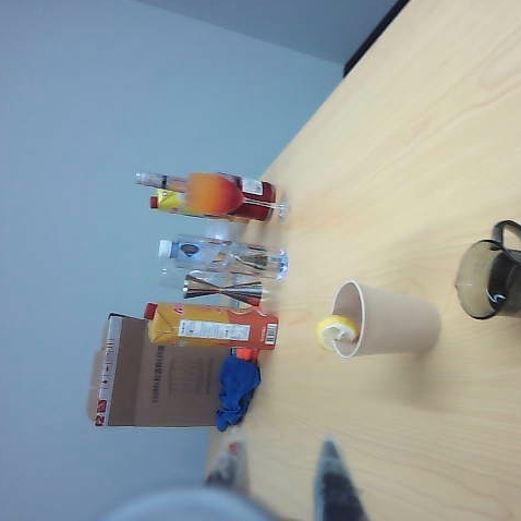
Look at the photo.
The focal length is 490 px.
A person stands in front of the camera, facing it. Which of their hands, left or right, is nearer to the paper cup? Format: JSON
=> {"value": "left"}
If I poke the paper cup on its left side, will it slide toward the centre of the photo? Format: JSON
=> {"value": "no"}
